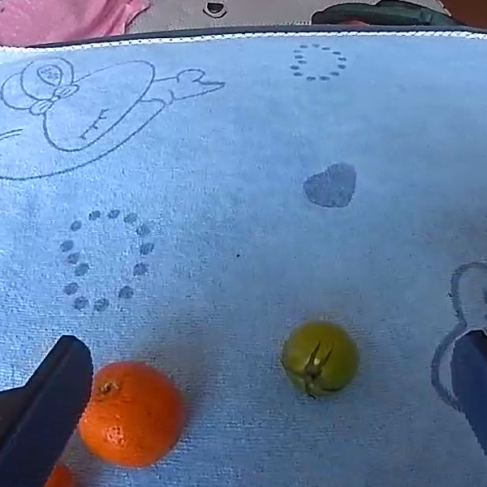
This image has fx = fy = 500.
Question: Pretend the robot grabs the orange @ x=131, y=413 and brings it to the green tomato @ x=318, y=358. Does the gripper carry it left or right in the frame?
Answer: right

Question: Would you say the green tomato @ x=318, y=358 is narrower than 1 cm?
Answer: no

